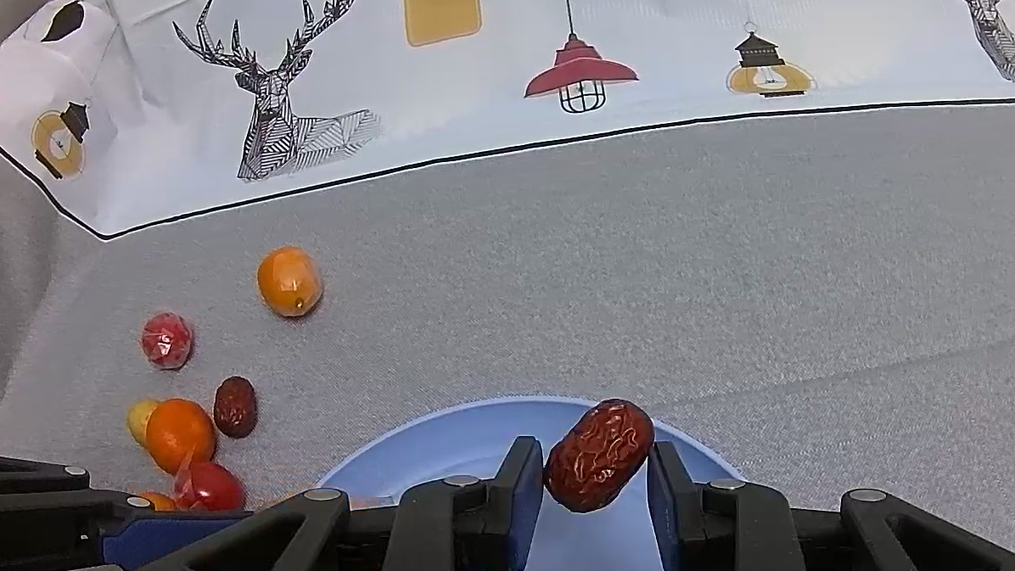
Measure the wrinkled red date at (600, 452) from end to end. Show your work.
Actual size ~ 3.0 cm
Endpoints: (560, 503), (637, 406)
Size in pixels = sqrt((637 - 560)**2 + (503 - 406)**2) = 124 px
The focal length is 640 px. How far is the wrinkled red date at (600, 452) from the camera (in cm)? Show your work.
Depth = focal length * actual size / size in pixels = 640 * 3.0 / 124 = 15.5 cm
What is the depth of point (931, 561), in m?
0.07
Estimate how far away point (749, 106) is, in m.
0.41
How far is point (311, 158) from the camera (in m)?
0.43
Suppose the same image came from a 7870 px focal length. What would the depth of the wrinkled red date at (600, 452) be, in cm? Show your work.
Depth = focal length * actual size / size in pixels = 7870 * 3.0 / 124 = 190.4 cm
